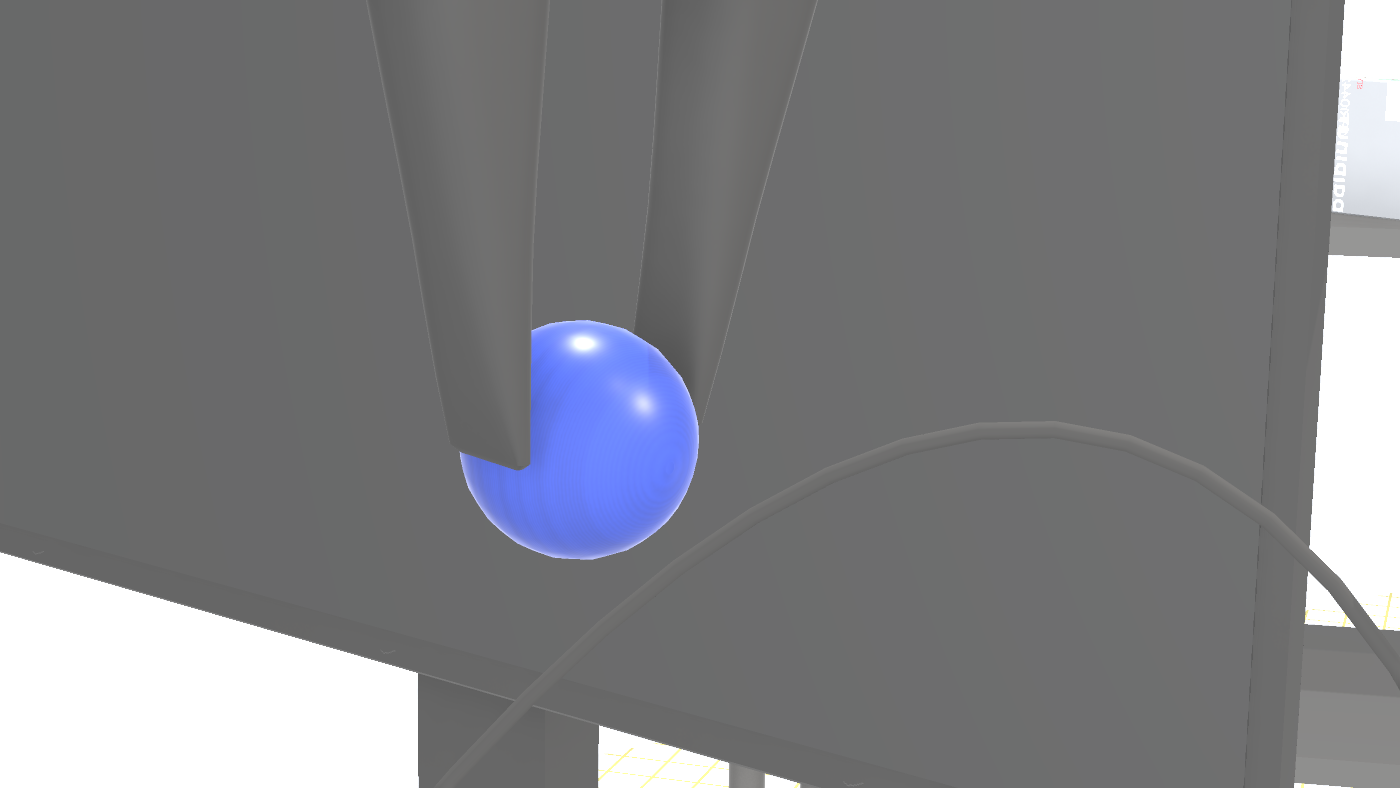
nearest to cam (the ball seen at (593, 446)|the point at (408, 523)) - the ball seen at (593, 446)
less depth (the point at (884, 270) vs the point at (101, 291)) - the point at (884, 270)
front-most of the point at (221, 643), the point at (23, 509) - the point at (23, 509)
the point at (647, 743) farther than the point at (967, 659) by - 2.40 m
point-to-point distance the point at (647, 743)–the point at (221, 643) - 0.59 m
